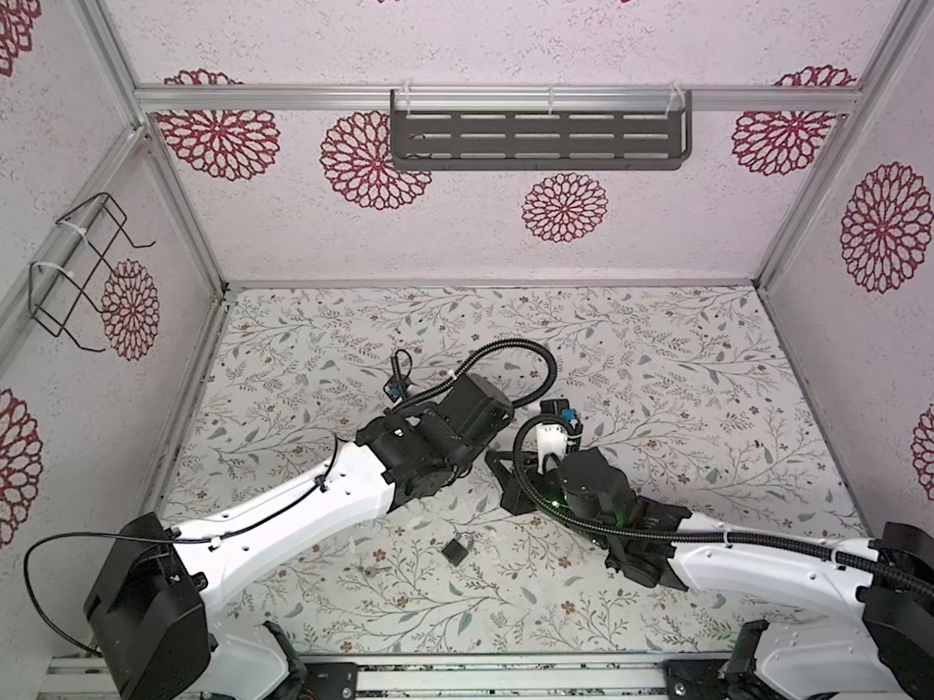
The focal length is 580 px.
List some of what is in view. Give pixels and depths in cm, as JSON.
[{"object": "aluminium base rail", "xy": [403, 695], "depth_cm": 76.7}]
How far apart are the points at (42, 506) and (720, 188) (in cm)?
121.8
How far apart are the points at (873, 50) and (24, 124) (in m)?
1.223
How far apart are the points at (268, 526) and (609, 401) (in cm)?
72.1
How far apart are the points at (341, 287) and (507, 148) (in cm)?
48.1
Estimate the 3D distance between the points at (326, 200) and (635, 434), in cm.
72.3
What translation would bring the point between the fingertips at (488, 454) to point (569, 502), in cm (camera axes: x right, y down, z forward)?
8.2, 1.9, -17.0
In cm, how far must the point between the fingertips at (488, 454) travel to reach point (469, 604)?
22.4
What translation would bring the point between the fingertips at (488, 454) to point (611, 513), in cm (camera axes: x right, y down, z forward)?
12.3, 2.4, -19.1
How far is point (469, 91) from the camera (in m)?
0.940
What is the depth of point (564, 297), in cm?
122.7
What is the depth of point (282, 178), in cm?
108.0
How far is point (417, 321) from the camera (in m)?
1.175
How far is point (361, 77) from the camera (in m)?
0.938
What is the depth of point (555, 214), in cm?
115.9
